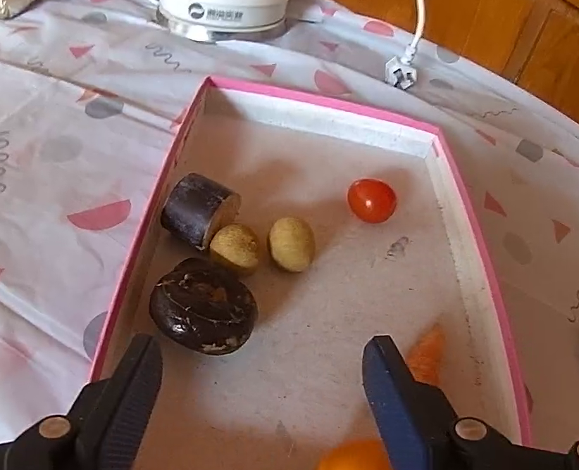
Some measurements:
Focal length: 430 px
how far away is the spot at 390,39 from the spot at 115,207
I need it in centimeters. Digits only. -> 39.8
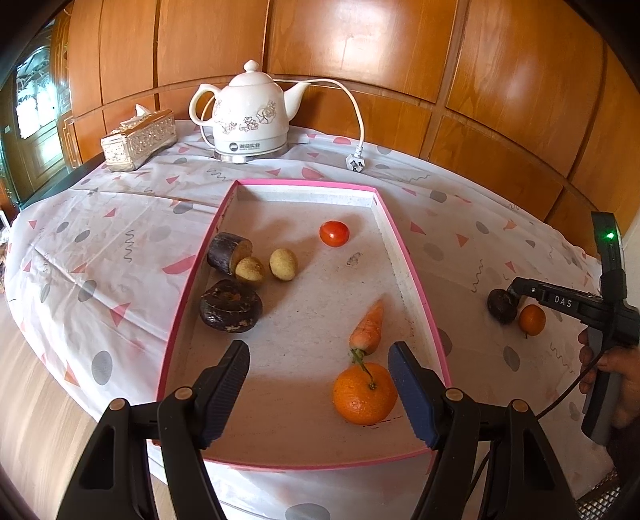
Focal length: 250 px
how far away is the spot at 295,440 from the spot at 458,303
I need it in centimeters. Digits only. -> 21.1
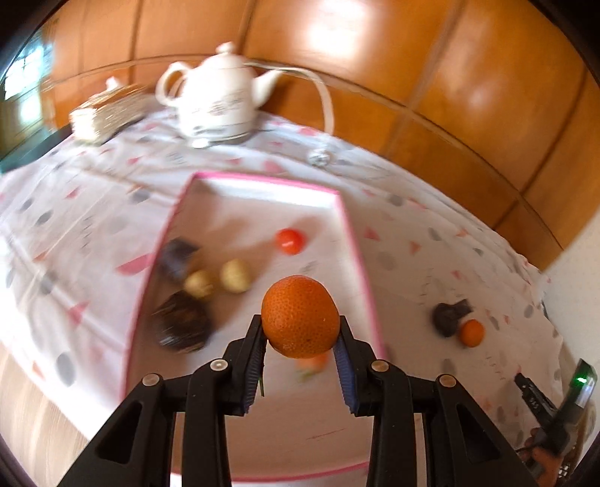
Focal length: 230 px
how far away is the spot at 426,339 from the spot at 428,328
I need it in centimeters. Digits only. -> 1.7
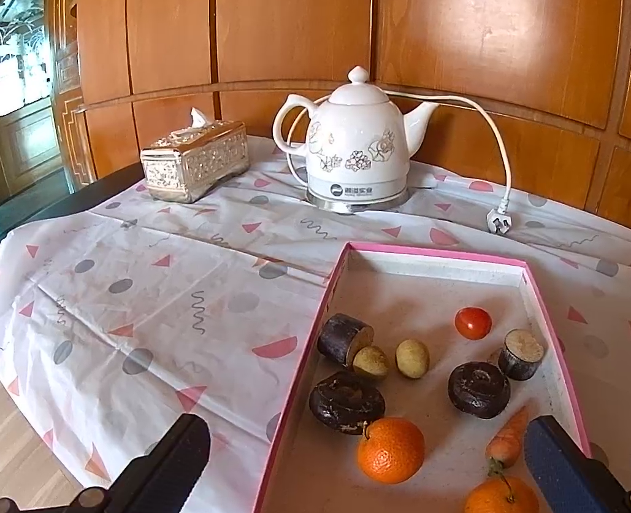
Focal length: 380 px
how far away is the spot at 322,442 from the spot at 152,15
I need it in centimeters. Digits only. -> 103.6
